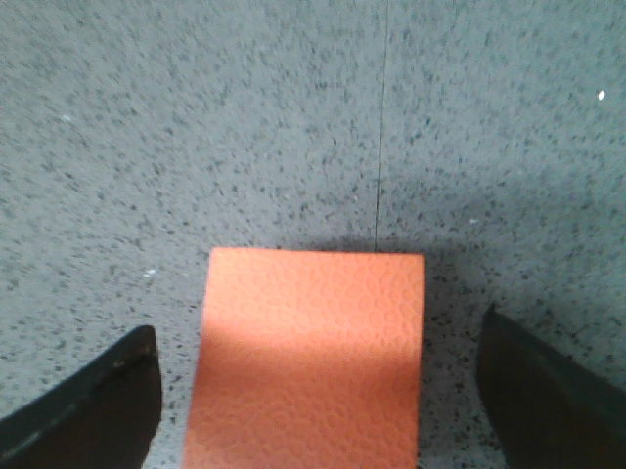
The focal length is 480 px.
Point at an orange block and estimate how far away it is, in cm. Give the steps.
Position in the image: (307, 376)
Endpoints: (199, 357), (419, 365)
Span in the image = sqrt((419 - 199)^2 + (365 - 357)^2) = 220 px
Real span ≈ 5.8 cm
Distance from the camera = focal length * real span / span in the image = 480 * 5.8 / 220 = 12.7 cm
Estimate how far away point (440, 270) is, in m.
0.190
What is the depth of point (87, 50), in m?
0.251
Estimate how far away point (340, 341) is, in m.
0.127
